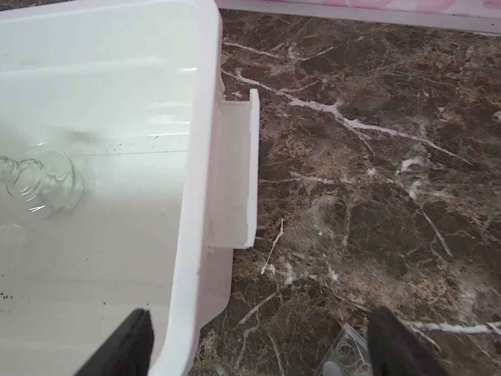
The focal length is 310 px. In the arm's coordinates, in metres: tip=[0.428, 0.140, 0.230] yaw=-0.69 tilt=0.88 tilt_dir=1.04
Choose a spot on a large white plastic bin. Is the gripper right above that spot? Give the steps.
Large white plastic bin: pixel (89, 76)
Going straight down, the gripper lands at: (295, 301)
Offset right in the picture ~ -0.176 m
Offset up in the picture ~ 0.184 m
Picture right, in the arm's axes = (cos(yaw), sin(yaw)) = (cos(-0.69), sin(-0.69)) = (0.771, -0.637)
Picture up, in the arm's axes = (-sin(yaw), cos(yaw)) = (0.637, 0.771)
Move = offset right * picture right + offset up * picture up = -0.176 * (0.771, -0.637) + 0.184 * (0.637, 0.771) = (-0.018, 0.254) m
Goal = tip + move = (0.428, 0.140) + (-0.018, 0.254) = (0.410, 0.394) m
Distance to move = sqrt((-0.018)**2 + 0.254**2) = 0.255 m
Lined up (within 0.02 m)? 0.255 >= 0.02, so no
